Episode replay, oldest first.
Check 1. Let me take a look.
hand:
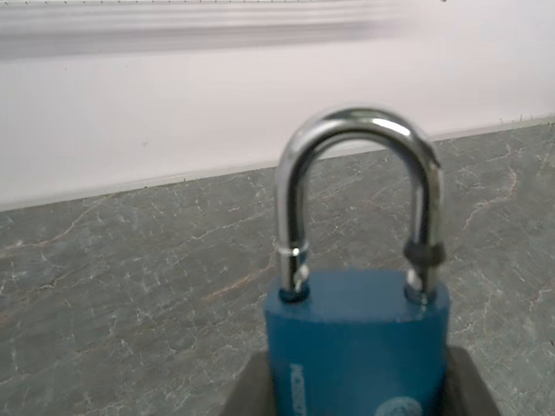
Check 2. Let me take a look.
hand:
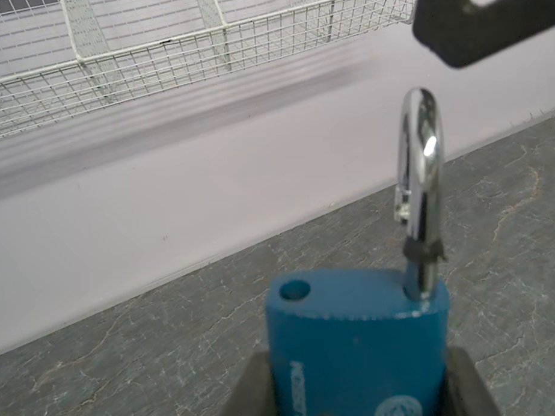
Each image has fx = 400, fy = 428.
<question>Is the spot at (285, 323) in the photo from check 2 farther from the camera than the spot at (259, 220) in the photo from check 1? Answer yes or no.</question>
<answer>no</answer>
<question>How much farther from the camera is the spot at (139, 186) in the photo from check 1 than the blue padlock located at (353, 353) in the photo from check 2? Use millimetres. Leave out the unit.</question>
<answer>514</answer>
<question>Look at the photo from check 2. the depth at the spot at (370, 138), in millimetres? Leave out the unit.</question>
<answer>637</answer>
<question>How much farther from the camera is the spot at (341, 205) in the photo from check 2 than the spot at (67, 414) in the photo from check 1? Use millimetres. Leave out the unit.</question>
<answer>249</answer>
